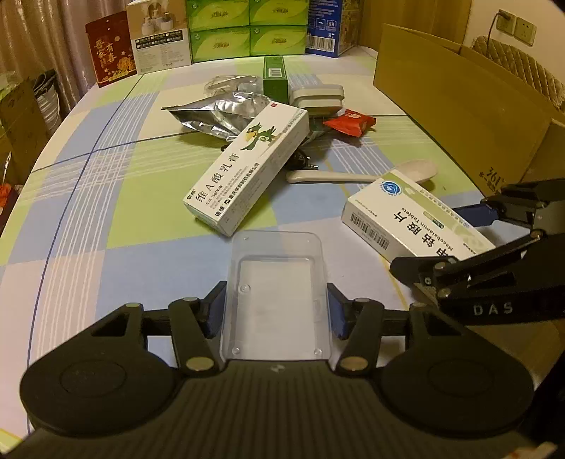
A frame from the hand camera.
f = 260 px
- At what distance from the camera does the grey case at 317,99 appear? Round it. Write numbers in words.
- twenty-eight centimetres
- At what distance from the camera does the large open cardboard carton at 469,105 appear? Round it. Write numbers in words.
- twenty-two centimetres
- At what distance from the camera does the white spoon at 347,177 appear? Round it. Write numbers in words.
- twenty-four centimetres
